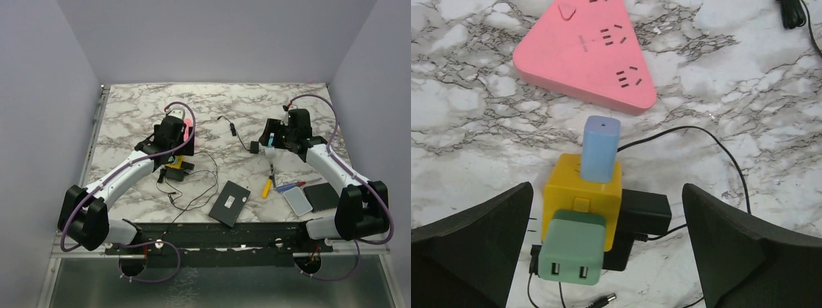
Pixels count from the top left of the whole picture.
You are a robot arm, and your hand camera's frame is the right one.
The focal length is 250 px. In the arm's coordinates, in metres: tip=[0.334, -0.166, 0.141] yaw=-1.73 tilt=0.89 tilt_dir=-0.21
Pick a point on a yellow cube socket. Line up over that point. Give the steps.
Yellow cube socket: pixel (582, 192)
Going straight down, the gripper lands at: (605, 182)
Gap right in the image ≈ -0.018 m
Gap up in the image ≈ -0.008 m
Image right, in the arm's axes = (cos(yaw), sin(yaw)) = (cos(-1.73), sin(-1.73)) = (-0.159, -0.987)
Image up, in the arm's axes = (-sin(yaw), cos(yaw)) = (0.987, -0.159)
Move = gap right * image right + gap up * image up = -0.018 * (-0.159, -0.987) + (-0.008) * (0.987, -0.159) = (-0.005, 0.019) m
New position = tip + move = (0.334, -0.166) + (-0.005, 0.019) = (0.329, -0.147) m
Length of the move = sqrt((-0.005)^2 + 0.019^2) = 0.01965 m
Lined up before the move (within 0.02 m)? 0.01965 < 0.02, so yes
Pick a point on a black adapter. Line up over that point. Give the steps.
Black adapter: pixel (642, 215)
Going straight down, the gripper lands at: (605, 182)
Gap right in the image ≈ 0.032 m
Gap up in the image ≈ -0.030 m
Image right, in the arm's axes = (cos(yaw), sin(yaw)) = (cos(-1.73), sin(-1.73)) = (-0.159, -0.987)
Image up, in the arm's axes = (-sin(yaw), cos(yaw)) = (0.987, -0.159)
Move = gap right * image right + gap up * image up = 0.032 * (-0.159, -0.987) + (-0.030) * (0.987, -0.159) = (-0.035, -0.027) m
New position = tip + move = (0.334, -0.166) + (-0.035, -0.027) = (0.299, -0.193) m
Length of the move = sqrt((-0.035)^2 + (-0.027)^2) = 0.044 m
Lined up before the move (within 0.02 m)? 0.044 >= 0.02, so no
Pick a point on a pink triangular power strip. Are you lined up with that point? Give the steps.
Pink triangular power strip: pixel (584, 51)
Going straight down, the gripper lands at: (605, 182)
Gap right in the image ≈ -0.020 m
Gap up in the image ≈ 0.115 m
Image right, in the arm's axes = (cos(yaw), sin(yaw)) = (cos(-1.73), sin(-1.73)) = (-0.159, -0.987)
Image up, in the arm's axes = (-sin(yaw), cos(yaw)) = (0.987, -0.159)
Move = gap right * image right + gap up * image up = -0.020 * (-0.159, -0.987) + 0.115 * (0.987, -0.159) = (0.117, 0.001) m
New position = tip + move = (0.334, -0.166) + (0.117, 0.001) = (0.451, -0.165) m
Length of the move = sqrt(0.117^2 + 0.001^2) = 0.117 m
Lined up (within 0.02 m)? 0.117 >= 0.02, so no
